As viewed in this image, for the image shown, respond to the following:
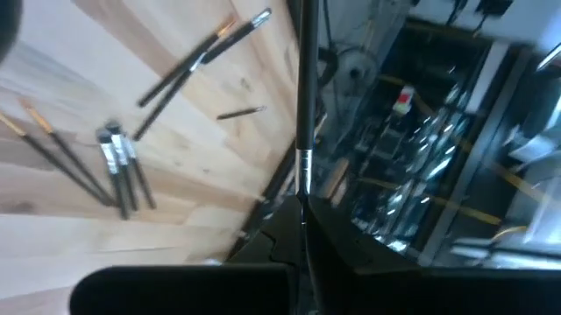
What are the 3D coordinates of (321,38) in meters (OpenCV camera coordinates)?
(0.383, -1.194, 2.779)

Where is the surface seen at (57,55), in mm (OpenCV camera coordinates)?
(-174, -81, 217)

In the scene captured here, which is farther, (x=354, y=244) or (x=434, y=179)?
(x=434, y=179)

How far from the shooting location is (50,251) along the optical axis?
0.943 ft

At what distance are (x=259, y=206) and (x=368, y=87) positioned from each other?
9.589 feet

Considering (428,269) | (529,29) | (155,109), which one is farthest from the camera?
(529,29)

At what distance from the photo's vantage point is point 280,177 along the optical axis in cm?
79.9

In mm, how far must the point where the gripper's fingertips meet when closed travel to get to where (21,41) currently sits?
233

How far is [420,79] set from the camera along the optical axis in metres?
3.96

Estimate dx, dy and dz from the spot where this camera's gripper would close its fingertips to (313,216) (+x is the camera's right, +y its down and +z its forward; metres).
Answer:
(-0.001, -0.002, -0.022)

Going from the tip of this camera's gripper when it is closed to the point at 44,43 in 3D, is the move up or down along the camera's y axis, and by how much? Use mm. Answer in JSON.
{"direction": "up", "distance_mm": 105}

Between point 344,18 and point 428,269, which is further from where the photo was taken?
point 344,18

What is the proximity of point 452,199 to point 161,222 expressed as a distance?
13.653ft

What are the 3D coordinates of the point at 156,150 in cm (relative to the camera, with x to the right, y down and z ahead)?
(-15.8, -1.2, 35.6)

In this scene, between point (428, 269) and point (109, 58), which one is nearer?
point (428, 269)

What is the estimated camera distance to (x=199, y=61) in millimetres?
350

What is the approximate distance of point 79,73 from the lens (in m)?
0.24

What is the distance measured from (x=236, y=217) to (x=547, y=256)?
164.57 inches

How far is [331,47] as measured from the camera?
3.10 m

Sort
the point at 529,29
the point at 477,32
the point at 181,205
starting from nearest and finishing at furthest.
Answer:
the point at 181,205, the point at 529,29, the point at 477,32

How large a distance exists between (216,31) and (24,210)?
274 millimetres

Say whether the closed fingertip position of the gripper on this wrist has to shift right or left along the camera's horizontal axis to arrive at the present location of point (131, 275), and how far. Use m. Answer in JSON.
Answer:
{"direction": "left", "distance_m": 0.028}

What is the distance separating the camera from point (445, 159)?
3.81 meters

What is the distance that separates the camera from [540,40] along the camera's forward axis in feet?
11.03

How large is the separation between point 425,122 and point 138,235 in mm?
4192

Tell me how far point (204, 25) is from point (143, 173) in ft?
0.64

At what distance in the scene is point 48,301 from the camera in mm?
314
